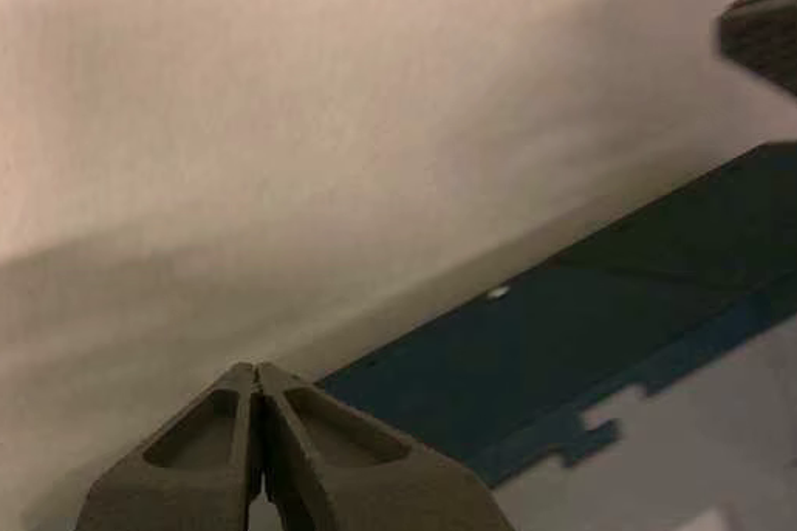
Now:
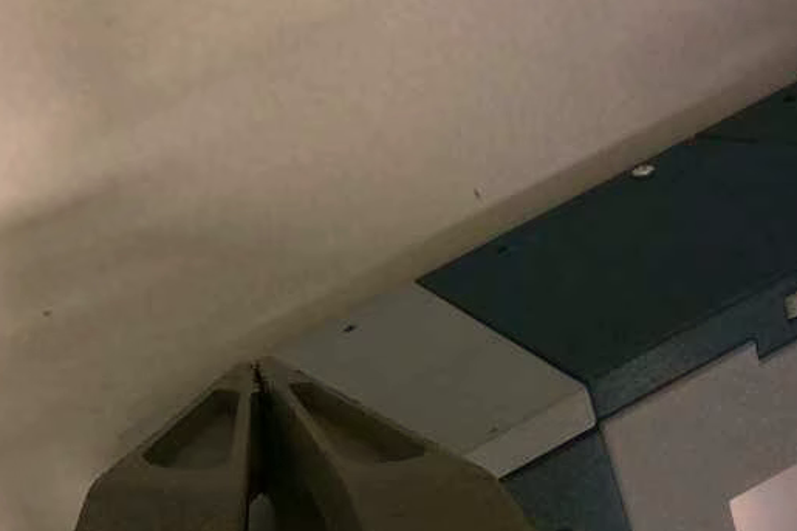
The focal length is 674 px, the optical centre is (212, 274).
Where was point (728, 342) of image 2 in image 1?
moved
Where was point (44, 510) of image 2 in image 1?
out of view
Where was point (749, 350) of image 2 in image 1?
moved
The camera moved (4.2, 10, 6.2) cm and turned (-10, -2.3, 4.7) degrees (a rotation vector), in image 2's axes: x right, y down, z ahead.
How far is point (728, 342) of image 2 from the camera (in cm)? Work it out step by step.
In image 1: it moved, so can't triangulate
Estimated depth ≈ 12.8 cm
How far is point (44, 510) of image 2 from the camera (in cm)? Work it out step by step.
In image 1: out of view, so can't triangulate
Estimated depth ≈ 20.7 cm
